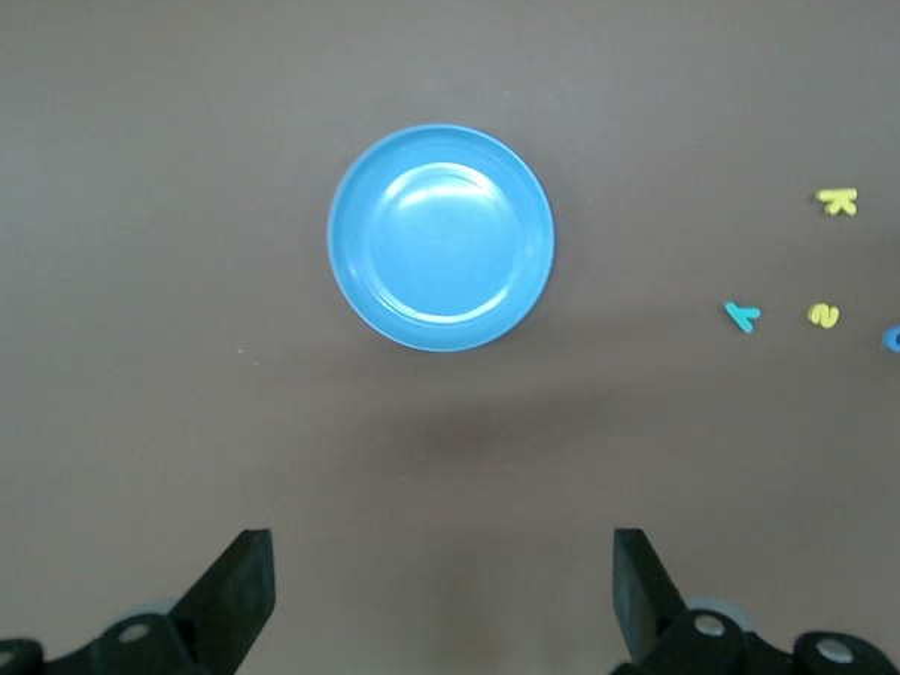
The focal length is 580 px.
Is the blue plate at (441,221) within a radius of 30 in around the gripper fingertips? Yes
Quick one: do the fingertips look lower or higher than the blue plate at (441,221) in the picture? Lower
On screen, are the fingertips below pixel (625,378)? Yes
